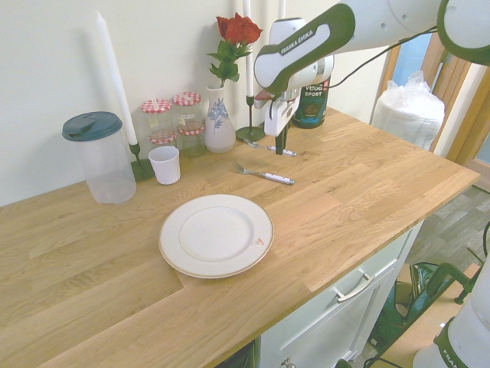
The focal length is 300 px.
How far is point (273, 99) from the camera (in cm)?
71.0
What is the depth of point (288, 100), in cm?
76.4
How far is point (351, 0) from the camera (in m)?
0.442
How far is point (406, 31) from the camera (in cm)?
42.9
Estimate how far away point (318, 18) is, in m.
0.476
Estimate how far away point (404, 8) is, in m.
0.402
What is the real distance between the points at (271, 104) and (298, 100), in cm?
18.5
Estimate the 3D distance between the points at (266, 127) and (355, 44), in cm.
31.3
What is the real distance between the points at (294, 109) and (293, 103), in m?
0.023
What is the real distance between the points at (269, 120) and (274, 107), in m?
0.034
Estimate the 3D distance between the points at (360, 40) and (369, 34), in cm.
1.4
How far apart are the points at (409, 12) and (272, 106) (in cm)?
35.2
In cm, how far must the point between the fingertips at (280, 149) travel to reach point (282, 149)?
1.6
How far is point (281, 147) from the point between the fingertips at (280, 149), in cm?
1.9
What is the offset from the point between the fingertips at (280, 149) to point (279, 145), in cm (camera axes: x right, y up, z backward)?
-0.7, 0.9, 2.1
